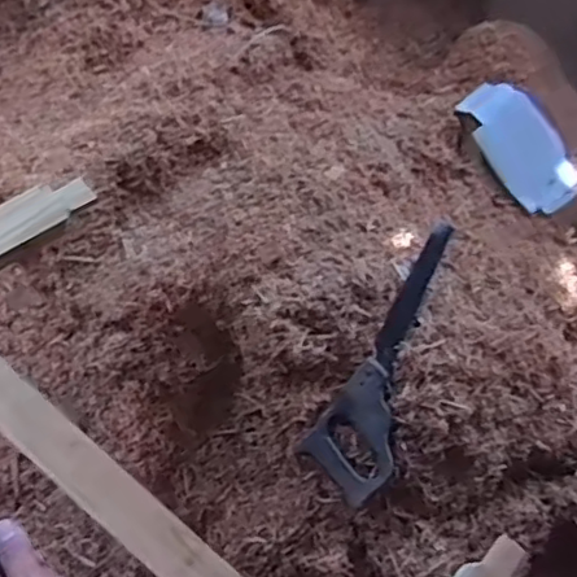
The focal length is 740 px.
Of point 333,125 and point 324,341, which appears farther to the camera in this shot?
point 333,125

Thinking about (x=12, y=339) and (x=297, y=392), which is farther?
(x=12, y=339)

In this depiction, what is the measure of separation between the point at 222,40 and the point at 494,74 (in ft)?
1.335

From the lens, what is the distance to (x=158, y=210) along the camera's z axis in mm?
990

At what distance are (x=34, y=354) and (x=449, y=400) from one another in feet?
1.921

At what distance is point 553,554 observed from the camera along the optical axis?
0.996m

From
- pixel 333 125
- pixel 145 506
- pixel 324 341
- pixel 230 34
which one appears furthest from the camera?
pixel 230 34

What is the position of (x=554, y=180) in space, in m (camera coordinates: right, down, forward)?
(0.366, -0.146, 1.064)

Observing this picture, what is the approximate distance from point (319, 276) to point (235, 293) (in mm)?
104

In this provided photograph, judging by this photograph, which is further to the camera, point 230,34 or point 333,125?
point 230,34

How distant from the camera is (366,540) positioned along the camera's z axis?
37.01 inches

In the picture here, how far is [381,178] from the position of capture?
3.249 feet

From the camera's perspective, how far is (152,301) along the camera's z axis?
94.6cm

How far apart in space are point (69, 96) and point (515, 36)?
0.684 metres

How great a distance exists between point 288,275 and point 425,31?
0.688m

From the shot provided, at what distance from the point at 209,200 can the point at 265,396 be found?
0.866 ft

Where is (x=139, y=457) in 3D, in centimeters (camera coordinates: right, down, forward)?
(-20.0, 22.5, 97.2)

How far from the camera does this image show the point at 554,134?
1132 mm

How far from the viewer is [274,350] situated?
894 mm

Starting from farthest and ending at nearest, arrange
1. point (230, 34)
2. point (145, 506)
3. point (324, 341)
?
point (230, 34) > point (324, 341) > point (145, 506)

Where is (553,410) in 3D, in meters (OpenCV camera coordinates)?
(0.340, 0.158, 0.963)

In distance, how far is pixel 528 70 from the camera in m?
1.177

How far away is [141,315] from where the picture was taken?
95.3 centimetres
